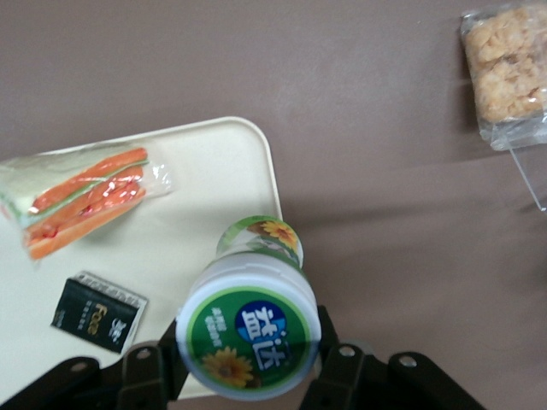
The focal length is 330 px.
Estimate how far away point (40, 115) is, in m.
0.307
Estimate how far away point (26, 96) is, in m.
0.304
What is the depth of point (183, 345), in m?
0.121
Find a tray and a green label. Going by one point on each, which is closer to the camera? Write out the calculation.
Tray: pixel (152, 251), depth ~ 32.2 cm
Green label: pixel (248, 337), depth ~ 12.0 cm
Compare the depths: 12.0 < 32.2
Closer to the camera: green label
